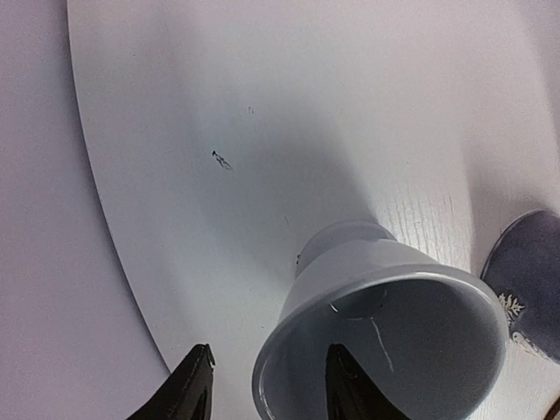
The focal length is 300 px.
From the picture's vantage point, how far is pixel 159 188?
0.572 feet

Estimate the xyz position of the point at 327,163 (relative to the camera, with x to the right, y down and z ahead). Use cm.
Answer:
(3.1, -2.3, 16.1)

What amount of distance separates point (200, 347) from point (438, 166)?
0.15 meters

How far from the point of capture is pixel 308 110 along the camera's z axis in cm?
15.7

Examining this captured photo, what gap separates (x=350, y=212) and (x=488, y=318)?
0.327ft

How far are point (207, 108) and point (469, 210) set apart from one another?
0.17 m

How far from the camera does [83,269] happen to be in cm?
16.0

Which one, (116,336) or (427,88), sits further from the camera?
(116,336)

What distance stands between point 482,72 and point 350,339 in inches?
6.96

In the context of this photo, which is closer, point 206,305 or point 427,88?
point 427,88

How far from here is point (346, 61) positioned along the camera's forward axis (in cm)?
15.0

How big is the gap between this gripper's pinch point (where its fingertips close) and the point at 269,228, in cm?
8.7

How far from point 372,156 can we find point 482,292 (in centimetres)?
10.3

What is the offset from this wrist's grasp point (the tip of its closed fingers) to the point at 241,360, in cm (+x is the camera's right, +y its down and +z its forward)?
(-2.1, 5.5, 9.6)

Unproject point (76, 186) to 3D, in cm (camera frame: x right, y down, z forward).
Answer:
(-13.0, -1.2, 17.1)

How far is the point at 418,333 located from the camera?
11.9 centimetres

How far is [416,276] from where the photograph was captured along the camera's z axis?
6.7 centimetres

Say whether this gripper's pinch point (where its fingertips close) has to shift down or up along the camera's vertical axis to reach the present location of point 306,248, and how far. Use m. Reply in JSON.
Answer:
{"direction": "up", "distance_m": 0.028}

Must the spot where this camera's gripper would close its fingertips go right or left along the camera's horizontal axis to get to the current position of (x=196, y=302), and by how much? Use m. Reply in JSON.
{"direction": "left", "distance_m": 0.049}

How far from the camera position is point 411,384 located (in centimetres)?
10.5

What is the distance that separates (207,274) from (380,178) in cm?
11.8

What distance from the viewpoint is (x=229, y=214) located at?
0.564ft

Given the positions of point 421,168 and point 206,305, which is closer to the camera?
point 421,168

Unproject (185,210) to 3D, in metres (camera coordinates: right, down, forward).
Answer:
(-0.051, 0.003, 0.175)

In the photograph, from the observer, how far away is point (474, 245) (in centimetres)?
15.8
